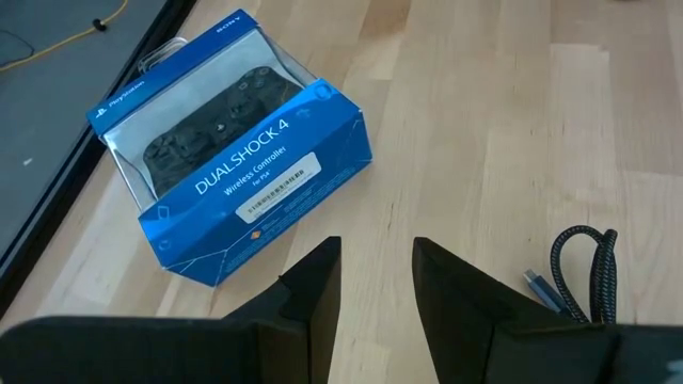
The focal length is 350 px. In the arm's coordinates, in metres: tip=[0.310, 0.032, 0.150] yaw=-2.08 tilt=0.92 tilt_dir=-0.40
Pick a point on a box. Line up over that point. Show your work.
Box: at (229, 150)
Spot straight below the gripper: (394, 341)
Error right in the image ≈ -0.106 m
Error up in the image ≈ 0.118 m
Image right, in the arm's axes = (cos(yaw), sin(yaw)) = (cos(-2.08), sin(-2.08)) = (-0.487, -0.873)
Image up, in the arm's axes = (-sin(yaw), cos(yaw)) = (0.873, -0.487)
Move = error right × image right + error up × image up = -0.106 × (-0.487, -0.873) + 0.118 × (0.873, -0.487) = (0.155, 0.035) m
Goal = tip + move = (0.310, 0.032) + (0.155, 0.035) = (0.465, 0.067) m
Distance to move = √(0.155² + 0.035²) = 0.159 m
Lined up before the move (within 0.02 m)? 0.159 ≥ 0.02, so no
